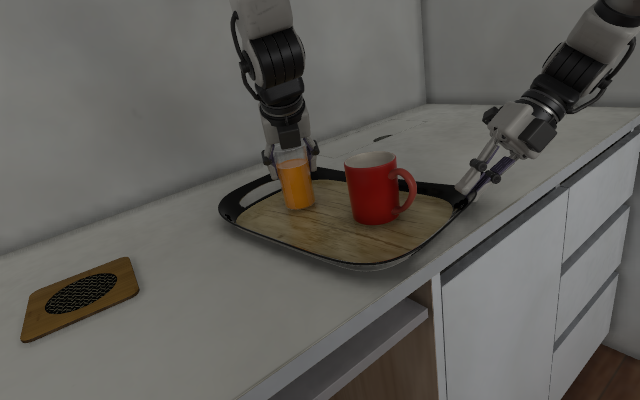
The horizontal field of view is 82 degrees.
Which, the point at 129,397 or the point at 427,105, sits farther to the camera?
the point at 427,105

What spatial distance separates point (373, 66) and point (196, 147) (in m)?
0.632

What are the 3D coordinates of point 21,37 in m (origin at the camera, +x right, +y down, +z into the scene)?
(-0.545, -0.297, 0.674)

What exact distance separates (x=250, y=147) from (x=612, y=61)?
2.517 ft

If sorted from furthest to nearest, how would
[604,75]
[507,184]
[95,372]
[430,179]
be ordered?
[430,179] > [507,184] > [604,75] > [95,372]

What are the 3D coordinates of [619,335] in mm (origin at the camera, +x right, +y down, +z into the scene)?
(922, 417, 1137)

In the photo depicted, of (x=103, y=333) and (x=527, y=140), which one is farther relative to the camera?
(x=527, y=140)

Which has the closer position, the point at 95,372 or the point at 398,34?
the point at 95,372

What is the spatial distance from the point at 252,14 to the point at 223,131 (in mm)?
540

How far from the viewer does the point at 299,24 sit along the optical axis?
3.292 feet

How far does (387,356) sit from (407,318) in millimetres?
199

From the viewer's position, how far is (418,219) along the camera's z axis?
56.1cm

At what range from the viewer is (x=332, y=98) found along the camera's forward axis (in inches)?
44.21

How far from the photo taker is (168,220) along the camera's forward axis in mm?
744

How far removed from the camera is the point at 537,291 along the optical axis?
2.343 feet

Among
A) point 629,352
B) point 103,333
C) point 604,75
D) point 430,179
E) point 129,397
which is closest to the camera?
point 129,397

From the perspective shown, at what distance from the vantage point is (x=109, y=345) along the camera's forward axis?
1.381 feet

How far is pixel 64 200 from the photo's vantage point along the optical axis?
2.520ft

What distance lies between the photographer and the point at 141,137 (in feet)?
2.722

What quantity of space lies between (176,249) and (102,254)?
146mm

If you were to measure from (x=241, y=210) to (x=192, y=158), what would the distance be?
0.950ft

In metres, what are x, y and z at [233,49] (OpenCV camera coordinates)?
(-0.213, -0.371, 0.911)

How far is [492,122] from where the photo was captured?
55.0 cm
